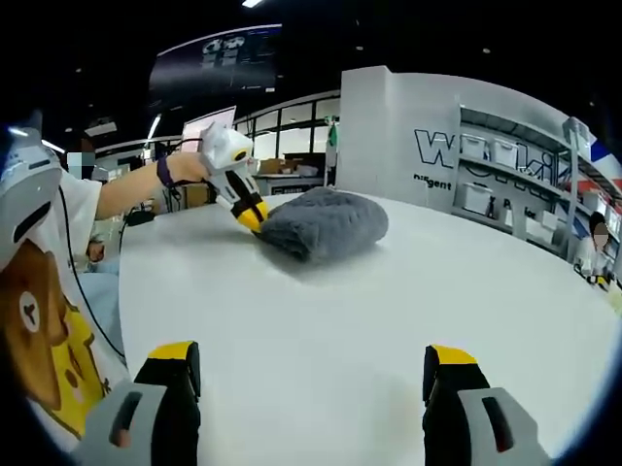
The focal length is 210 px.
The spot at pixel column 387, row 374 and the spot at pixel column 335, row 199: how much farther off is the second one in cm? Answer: The spot at pixel column 335, row 199 is farther by 24.7 centimetres.
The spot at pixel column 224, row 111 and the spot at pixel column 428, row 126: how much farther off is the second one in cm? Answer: The spot at pixel column 428, row 126 is farther by 126.6 centimetres.
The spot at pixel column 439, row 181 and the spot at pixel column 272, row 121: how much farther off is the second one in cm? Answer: The spot at pixel column 272, row 121 is farther by 216.2 centimetres.
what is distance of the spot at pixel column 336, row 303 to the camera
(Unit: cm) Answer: The depth is 21.5 centimetres.
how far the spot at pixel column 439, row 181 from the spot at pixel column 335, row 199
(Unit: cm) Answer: Approximately 229.5 centimetres.
